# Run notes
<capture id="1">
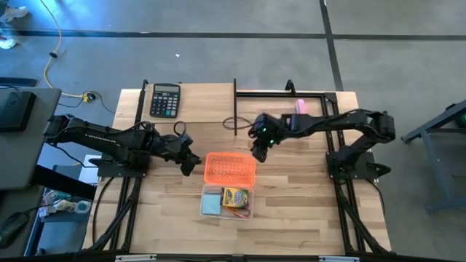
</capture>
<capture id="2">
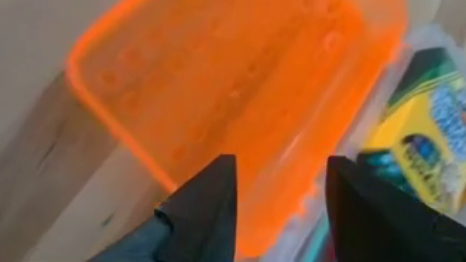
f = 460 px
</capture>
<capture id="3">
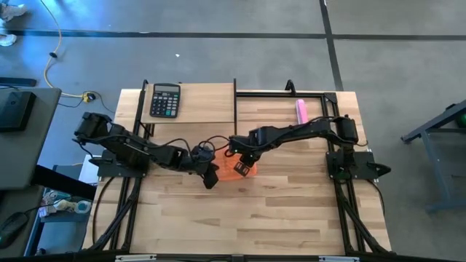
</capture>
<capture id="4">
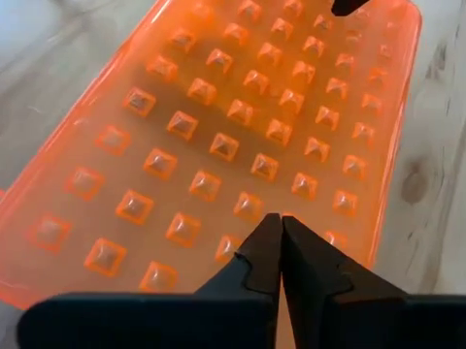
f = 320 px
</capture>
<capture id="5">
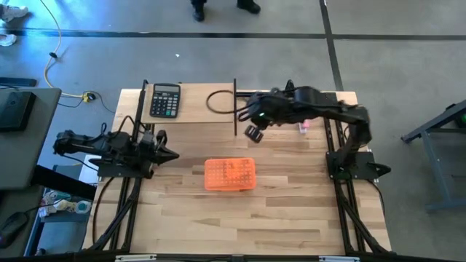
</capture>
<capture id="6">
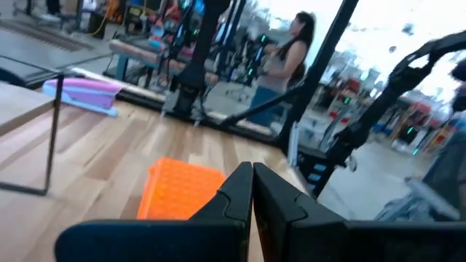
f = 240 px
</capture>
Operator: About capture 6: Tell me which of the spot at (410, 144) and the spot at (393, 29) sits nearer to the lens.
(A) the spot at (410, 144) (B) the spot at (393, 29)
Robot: (B)
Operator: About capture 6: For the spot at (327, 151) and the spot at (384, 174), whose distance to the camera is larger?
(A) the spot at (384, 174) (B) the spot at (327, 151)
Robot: (A)
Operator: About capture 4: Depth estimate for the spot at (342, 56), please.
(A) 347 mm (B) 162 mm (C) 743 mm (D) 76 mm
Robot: (B)
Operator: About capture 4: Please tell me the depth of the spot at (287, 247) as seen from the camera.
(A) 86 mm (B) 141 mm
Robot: (A)
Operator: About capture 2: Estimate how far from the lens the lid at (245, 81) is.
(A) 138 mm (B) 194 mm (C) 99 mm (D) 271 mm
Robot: (D)
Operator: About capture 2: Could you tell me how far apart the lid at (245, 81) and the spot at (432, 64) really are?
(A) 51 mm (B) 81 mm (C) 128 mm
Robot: (C)
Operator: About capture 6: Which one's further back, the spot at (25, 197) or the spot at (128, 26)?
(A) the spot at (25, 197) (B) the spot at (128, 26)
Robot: (B)
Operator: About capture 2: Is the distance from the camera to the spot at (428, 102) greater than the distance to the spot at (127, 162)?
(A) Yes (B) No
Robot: (A)
